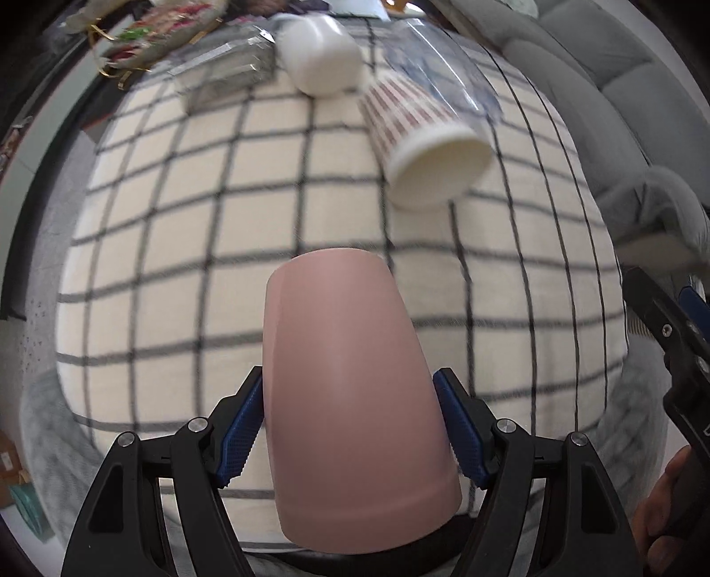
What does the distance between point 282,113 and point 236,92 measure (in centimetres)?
6.4

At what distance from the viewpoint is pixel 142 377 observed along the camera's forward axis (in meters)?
0.14

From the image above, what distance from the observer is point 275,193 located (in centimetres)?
17.4

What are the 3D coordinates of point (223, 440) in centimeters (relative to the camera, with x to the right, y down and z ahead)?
(-3.8, 4.1, 6.7)

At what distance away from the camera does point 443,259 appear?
17.8cm

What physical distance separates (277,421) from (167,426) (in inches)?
4.82

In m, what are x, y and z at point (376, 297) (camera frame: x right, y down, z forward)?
(0.009, -0.002, 0.097)

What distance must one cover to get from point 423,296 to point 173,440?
0.16m

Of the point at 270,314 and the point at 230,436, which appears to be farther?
the point at 270,314

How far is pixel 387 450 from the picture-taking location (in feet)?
0.23

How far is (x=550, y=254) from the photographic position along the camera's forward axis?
0.625ft

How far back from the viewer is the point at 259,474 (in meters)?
0.14

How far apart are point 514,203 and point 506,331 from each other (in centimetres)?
11.2

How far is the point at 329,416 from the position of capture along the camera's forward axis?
0.08m

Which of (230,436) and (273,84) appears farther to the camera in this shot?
(273,84)

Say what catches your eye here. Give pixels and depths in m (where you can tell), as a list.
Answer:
- pink cup (350, 400): 0.078 m
- checked tablecloth (186, 222): 0.164 m
- checked paper cup (422, 133): 0.122 m
- clear printed cup (439, 67)
- white cup (319, 58)
- clear glass (226, 76)

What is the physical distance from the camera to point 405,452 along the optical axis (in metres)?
0.07

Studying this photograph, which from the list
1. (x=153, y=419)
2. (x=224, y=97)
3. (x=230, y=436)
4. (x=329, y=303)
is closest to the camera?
(x=230, y=436)
